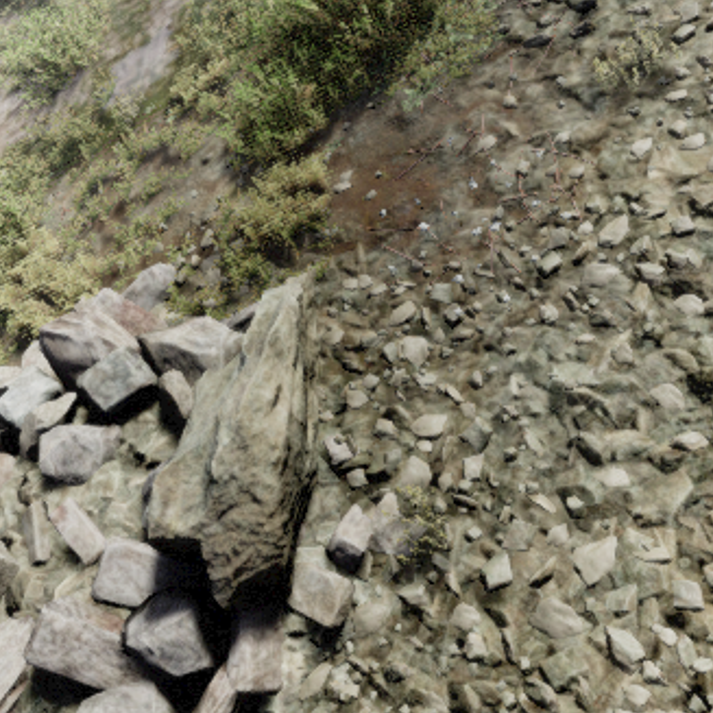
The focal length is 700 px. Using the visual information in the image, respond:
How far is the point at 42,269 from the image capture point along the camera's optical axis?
6192 mm

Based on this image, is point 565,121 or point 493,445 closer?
point 493,445

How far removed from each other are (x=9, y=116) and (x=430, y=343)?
6416mm

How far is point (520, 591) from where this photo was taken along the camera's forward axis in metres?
3.47

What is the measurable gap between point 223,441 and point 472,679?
1.67m

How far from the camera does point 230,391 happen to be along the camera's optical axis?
375cm

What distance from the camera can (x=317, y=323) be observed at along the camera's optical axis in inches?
186

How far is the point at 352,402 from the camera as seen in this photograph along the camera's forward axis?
432 cm

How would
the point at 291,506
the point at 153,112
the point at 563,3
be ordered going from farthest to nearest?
the point at 153,112 → the point at 563,3 → the point at 291,506

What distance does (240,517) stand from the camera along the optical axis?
11.2 ft

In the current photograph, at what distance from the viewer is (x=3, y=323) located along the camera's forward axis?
633cm

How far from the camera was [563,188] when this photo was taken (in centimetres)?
432

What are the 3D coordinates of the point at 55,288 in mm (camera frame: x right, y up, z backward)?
(-2620, 589, -6013)

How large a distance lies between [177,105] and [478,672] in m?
5.48

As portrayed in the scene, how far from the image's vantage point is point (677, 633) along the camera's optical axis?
311cm

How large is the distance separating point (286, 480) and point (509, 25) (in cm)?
374

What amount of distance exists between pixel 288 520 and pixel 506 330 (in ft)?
5.37

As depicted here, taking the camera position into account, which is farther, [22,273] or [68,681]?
[22,273]

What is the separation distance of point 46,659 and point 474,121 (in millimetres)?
4274

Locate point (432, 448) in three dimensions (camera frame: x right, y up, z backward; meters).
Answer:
(0.43, -0.52, -3.98)

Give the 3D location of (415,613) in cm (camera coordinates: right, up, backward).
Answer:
(30, -134, -365)

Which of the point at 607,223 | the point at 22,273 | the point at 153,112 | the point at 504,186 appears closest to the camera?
the point at 607,223
